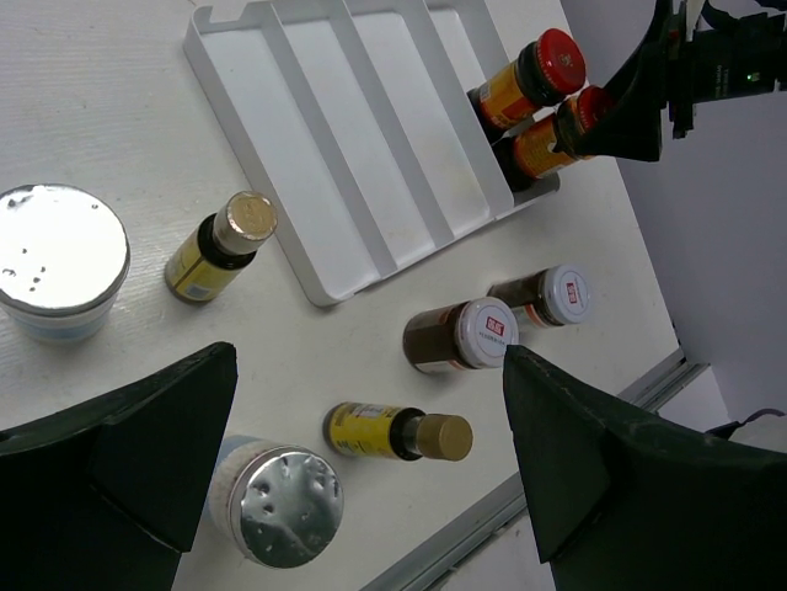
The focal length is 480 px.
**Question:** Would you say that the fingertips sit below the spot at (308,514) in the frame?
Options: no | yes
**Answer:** no

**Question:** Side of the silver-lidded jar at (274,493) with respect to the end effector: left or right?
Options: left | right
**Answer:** left

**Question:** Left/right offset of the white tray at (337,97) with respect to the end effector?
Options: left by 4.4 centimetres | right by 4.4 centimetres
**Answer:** left by 4.4 centimetres

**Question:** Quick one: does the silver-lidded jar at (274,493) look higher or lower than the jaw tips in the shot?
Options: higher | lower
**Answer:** lower

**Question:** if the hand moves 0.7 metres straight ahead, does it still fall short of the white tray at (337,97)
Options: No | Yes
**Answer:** No

